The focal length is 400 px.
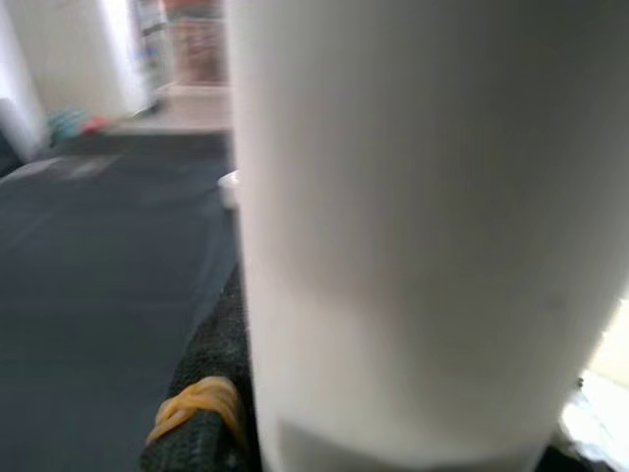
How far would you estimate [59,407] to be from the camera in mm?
288

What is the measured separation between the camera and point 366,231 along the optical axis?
0.170 feet

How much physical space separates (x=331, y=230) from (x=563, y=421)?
2.13 inches

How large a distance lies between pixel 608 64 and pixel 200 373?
0.073 meters

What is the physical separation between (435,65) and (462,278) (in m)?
0.027

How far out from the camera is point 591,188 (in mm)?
47

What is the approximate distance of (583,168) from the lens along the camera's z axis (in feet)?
0.153

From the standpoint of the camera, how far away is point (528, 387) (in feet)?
0.199

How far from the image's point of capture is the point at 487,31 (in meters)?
0.042

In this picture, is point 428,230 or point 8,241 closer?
point 428,230

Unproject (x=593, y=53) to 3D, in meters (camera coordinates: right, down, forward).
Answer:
(0.030, -0.019, 0.043)

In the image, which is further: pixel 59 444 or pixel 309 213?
pixel 59 444

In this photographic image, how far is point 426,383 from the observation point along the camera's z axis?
61 mm

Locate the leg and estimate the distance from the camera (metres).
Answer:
[413, 226], 0.050 metres

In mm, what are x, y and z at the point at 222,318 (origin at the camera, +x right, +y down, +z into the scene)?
(-17, 16, 71)

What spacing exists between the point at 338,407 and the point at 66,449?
28.7 centimetres

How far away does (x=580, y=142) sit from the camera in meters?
0.046

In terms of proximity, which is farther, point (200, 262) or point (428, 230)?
point (200, 262)
